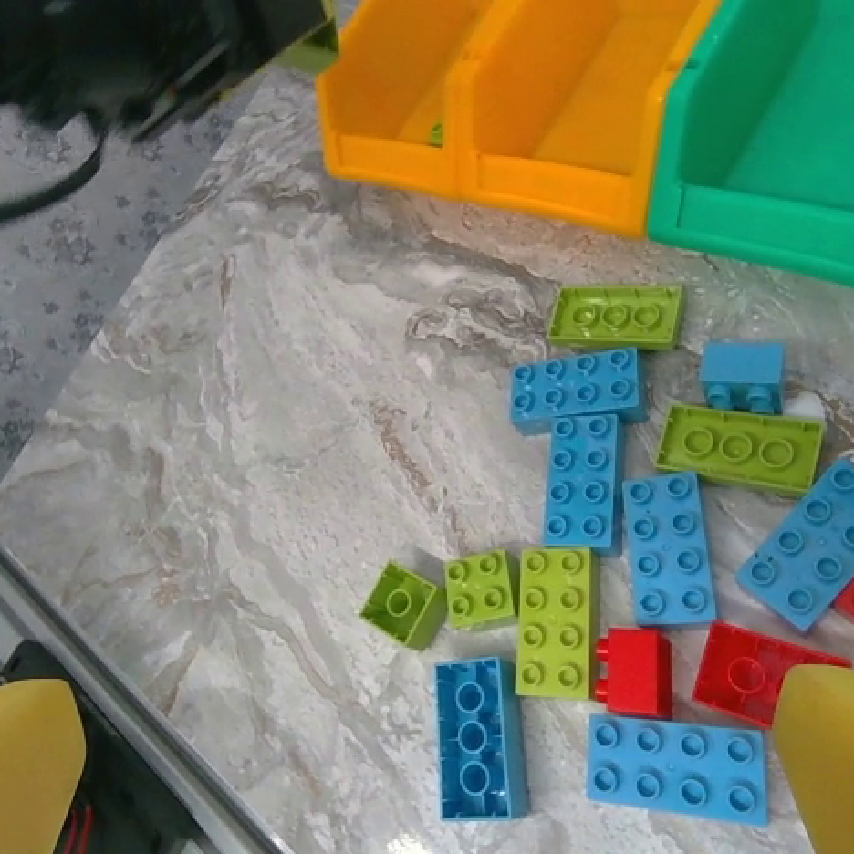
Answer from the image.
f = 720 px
With y measured downward from the top of the image, whose center has the lower y number, the lime green brick near (723, 446) or the red lego near (743, 666)? Format: JSON
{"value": "the lime green brick"}

To put the blue brick near (796, 573) dead centre, is aiming the camera a bit more to the right the correct fix? Format: JSON
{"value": "yes"}

Reading the picture as a north-up map, is the lime green brick near (723, 446) further north than the red lego near (743, 666)? Format: JSON
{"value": "yes"}

